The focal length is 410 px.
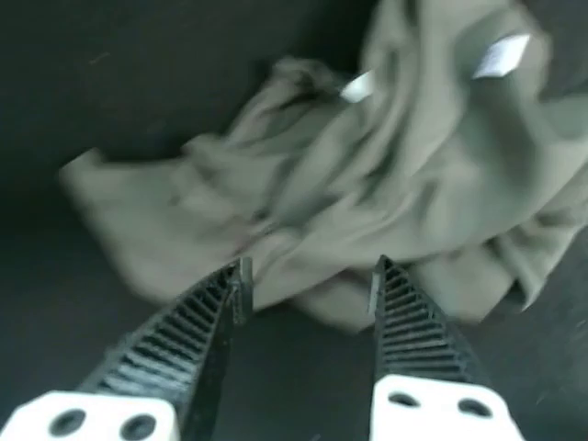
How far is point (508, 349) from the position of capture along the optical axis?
223mm

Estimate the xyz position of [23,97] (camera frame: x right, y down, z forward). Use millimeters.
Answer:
(-134, -61, 206)

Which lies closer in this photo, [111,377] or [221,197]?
[111,377]

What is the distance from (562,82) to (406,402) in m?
0.204

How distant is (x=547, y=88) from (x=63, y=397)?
0.238 metres

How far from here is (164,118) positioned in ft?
0.691

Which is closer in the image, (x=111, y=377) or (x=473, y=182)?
(x=111, y=377)

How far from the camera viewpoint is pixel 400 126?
0.184 m

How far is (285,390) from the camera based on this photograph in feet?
0.723

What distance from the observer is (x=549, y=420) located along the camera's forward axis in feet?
0.741

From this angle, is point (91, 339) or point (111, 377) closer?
point (111, 377)

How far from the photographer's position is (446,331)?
0.096m

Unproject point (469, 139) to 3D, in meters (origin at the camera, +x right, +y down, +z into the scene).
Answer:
(0.080, -0.037, 0.190)

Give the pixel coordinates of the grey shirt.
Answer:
(386, 165)

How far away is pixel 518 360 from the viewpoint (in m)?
0.223

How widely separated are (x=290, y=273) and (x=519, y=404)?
5.90 inches

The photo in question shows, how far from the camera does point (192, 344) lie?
0.092m

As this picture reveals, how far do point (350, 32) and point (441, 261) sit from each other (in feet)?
0.398
